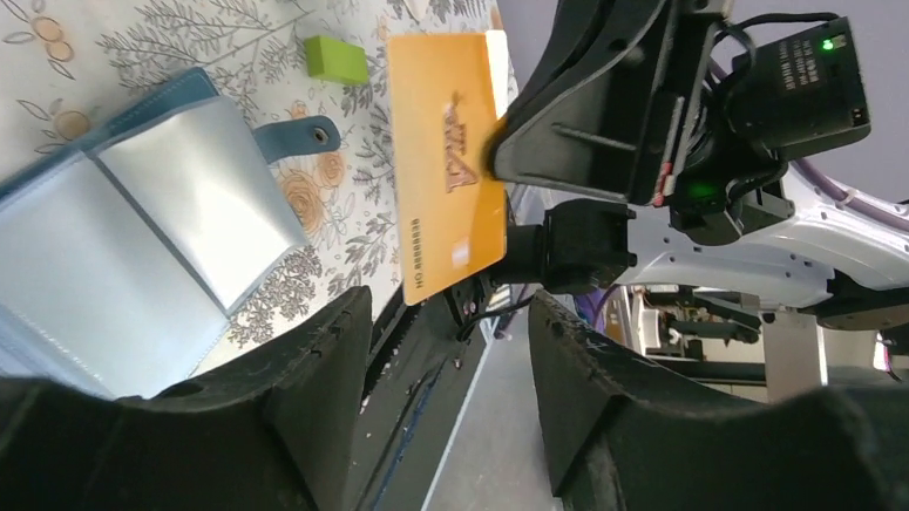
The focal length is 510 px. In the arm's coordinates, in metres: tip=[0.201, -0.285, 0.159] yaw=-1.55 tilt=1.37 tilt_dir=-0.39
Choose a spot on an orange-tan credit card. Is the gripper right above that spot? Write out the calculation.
Orange-tan credit card: pixel (446, 66)
Where the gripper would land: (150, 314)
Offset right in the picture ~ -0.011 m (measured parallel to the ground, though from here the point appears right of the landing spot)
Offset up in the picture ~ 0.070 m
Picture right, in the arm's axes = (cos(yaw), sin(yaw)) = (cos(-1.55), sin(-1.55)) = (0.021, -1.000)
Picture up, in the arm's axes = (-sin(yaw), cos(yaw)) = (1.000, 0.021)
Move = offset right * picture right + offset up * picture up = -0.011 * (0.021, -1.000) + 0.070 * (1.000, 0.021) = (0.070, 0.012) m
Target = tip + move = (0.201, -0.285) + (0.070, 0.012) = (0.271, -0.273) m
Distance to move = sqrt(0.070**2 + 0.012**2) = 0.071 m
Lined up (within 0.02 m)? 0.071 >= 0.02, so no
